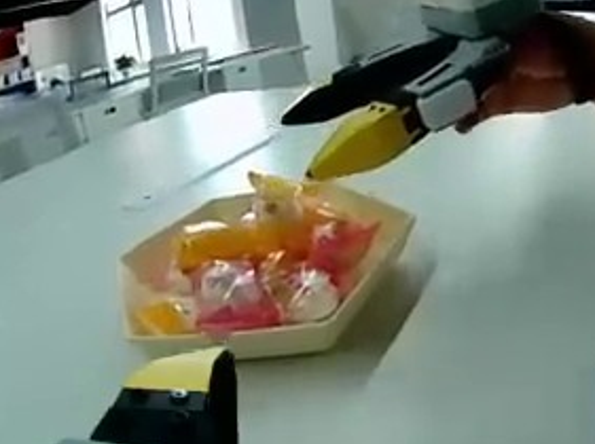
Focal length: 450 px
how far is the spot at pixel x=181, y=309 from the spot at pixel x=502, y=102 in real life 24.5 centimeters
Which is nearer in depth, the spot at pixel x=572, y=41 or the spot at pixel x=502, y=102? the spot at pixel x=572, y=41
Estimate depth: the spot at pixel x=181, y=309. 24.5 centimeters
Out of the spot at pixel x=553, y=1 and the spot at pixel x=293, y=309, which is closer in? the spot at pixel x=293, y=309
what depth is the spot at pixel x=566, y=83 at 25.1 centimeters
